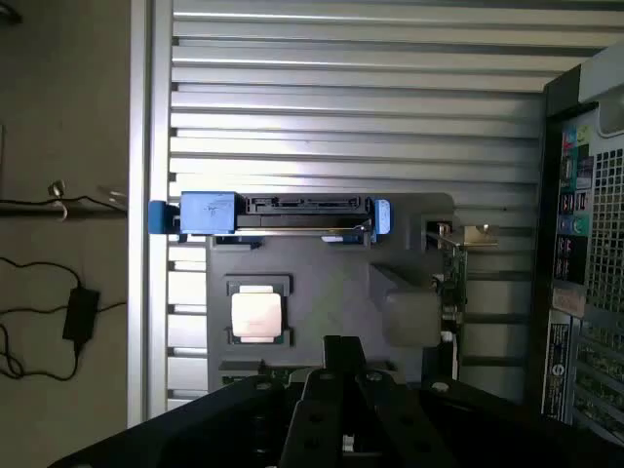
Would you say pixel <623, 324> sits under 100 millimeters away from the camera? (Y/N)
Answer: N
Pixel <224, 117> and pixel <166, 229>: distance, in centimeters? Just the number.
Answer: 18.8
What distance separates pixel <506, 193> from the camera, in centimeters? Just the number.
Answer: 33.8
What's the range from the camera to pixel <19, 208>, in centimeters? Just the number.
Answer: 44.8
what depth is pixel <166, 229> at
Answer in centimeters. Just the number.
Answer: 18.6
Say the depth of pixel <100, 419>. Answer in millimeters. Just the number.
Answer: 1218
